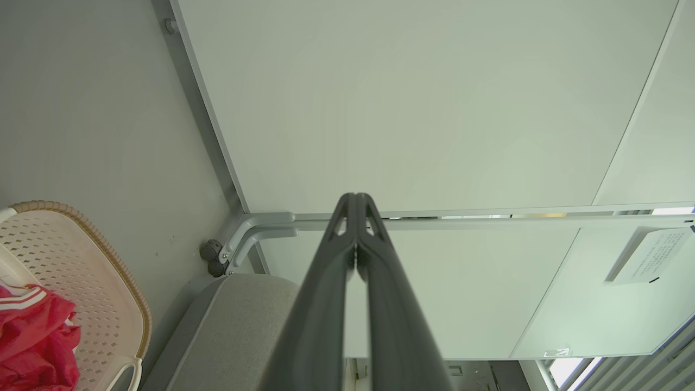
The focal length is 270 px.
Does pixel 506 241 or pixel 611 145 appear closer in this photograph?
pixel 611 145

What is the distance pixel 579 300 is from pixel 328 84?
1386 mm

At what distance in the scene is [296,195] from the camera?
910 millimetres

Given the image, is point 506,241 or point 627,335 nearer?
point 506,241

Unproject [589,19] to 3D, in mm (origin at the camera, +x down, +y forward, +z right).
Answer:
(-464, 599, 595)

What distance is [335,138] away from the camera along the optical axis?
795 millimetres

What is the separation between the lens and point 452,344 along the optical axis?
1347 millimetres

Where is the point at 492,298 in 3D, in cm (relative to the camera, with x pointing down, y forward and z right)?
(40.2, 114.7, 63.8)

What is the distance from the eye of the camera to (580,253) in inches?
38.89

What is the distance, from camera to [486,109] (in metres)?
0.731

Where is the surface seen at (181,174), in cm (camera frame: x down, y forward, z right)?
(-10.0, 78.3, -50.2)

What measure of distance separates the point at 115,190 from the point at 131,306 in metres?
0.297

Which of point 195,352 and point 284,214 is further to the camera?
point 284,214

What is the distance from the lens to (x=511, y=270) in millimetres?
1051

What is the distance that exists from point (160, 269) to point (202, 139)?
1.482 feet

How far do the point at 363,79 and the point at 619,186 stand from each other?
915 millimetres

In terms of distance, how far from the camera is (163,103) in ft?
2.356

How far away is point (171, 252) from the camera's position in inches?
28.37

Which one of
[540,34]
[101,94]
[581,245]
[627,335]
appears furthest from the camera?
[627,335]

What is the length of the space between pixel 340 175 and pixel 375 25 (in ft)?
1.382

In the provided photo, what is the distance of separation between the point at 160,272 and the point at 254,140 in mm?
451

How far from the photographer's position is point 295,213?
0.952 metres

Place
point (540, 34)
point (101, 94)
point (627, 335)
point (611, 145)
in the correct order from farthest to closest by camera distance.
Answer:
point (627, 335) > point (611, 145) > point (540, 34) > point (101, 94)
